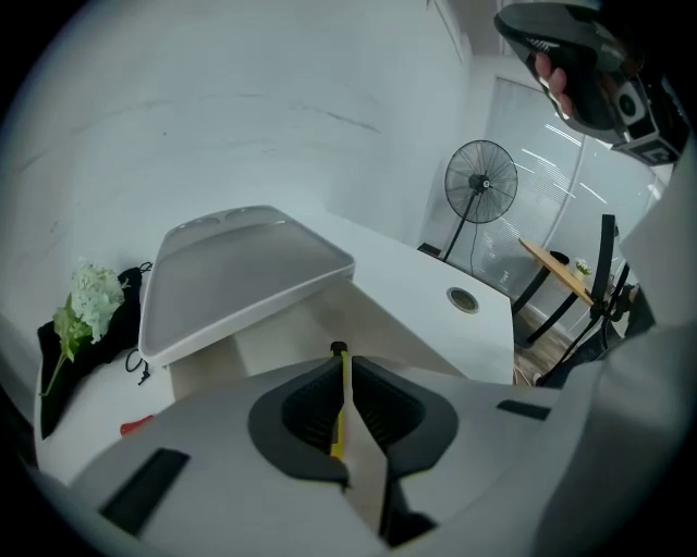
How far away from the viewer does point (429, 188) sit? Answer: Approximately 131.5 centimetres
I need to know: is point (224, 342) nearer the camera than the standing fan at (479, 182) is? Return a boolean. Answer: True
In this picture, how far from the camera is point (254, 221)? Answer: Approximately 22.0 centimetres
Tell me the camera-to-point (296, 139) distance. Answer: Approximately 34.2 centimetres
